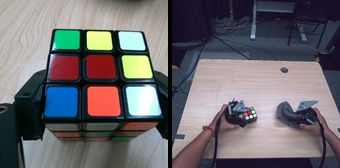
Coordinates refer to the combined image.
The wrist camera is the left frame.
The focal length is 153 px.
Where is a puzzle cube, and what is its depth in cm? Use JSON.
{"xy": [100, 78], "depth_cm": 8.1}
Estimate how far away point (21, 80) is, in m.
0.144
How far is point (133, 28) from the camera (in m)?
0.173
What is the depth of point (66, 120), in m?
0.071
